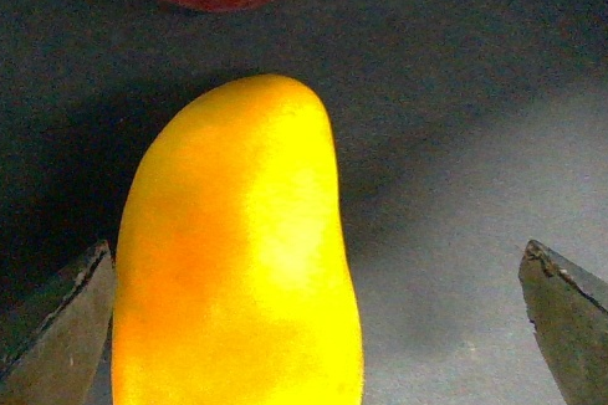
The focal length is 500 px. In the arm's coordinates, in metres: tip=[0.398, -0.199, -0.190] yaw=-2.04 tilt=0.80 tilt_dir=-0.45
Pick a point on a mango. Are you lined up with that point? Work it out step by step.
Mango: at (236, 338)
Spot straight below the gripper: (302, 256)
Offset right in the image ≈ -0.014 m
Offset up in the image ≈ -0.017 m
Image right, in the arm's axes = (cos(yaw), sin(yaw)) = (cos(-2.04), sin(-2.04)) = (-0.452, -0.892)
Image up, in the arm's axes = (-sin(yaw), cos(yaw)) = (0.892, -0.452)
Move = offset right · image right + offset up · image up = -0.014 · (-0.452, -0.892) + (-0.017) · (0.892, -0.452) = (-0.009, 0.020) m
Goal = tip + move = (0.398, -0.199) + (-0.009, 0.020) = (0.389, -0.179) m
Length of the move = √((-0.009)² + 0.020²) = 0.022 m
Lined up (within 0.02 m)? 0.022 ≥ 0.02, so no
